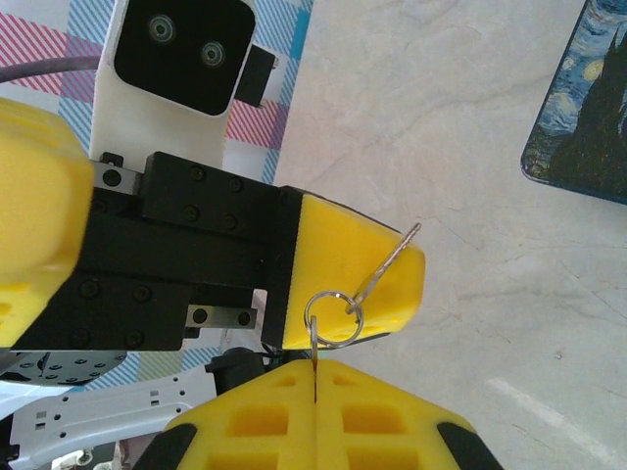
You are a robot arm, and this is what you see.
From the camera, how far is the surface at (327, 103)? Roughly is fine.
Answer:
~58cm.
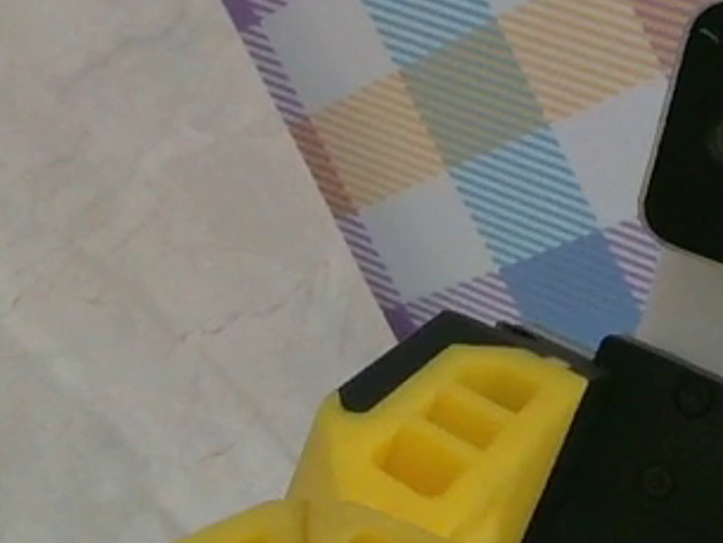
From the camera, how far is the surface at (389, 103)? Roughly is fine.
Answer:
~73cm.
